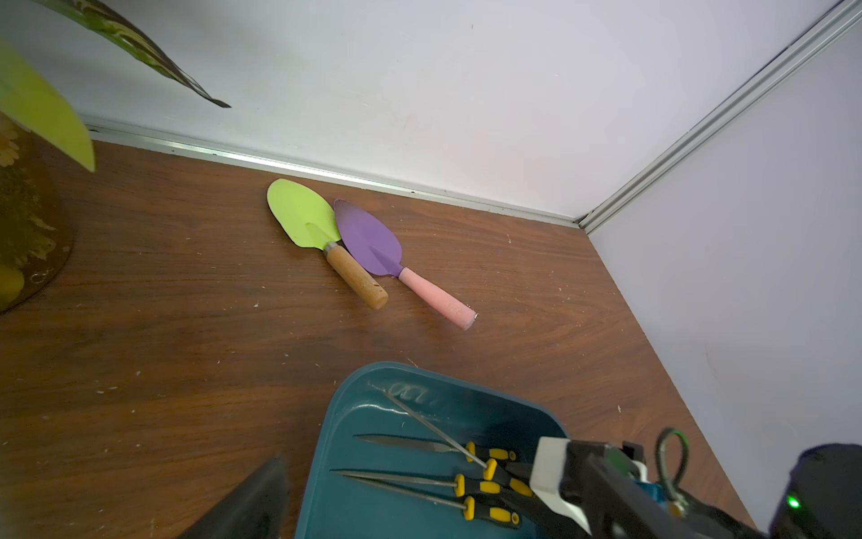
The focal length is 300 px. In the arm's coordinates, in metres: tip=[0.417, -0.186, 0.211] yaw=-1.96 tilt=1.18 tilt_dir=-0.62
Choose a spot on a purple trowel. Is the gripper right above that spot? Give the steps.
Purple trowel: at (372, 244)
Spot straight below the gripper: (310, 509)
Error right in the image ≈ 0.013 m
Error up in the image ≈ 0.255 m
Image right, in the arm's axes = (cos(yaw), sin(yaw)) = (cos(-1.96), sin(-1.96)) = (-0.379, -0.925)
Image up, in the arm's axes = (-sin(yaw), cos(yaw)) = (0.925, -0.379)
Move = error right × image right + error up × image up = 0.013 × (-0.379, -0.925) + 0.255 × (0.925, -0.379) = (0.231, -0.109) m
New position = tip + move = (0.417, -0.186) + (0.231, -0.109) = (0.648, -0.295) m
Length of the move = √(0.231² + (-0.109)²) = 0.255 m
Lined up (within 0.02 m)? 0.255 ≥ 0.02, so no
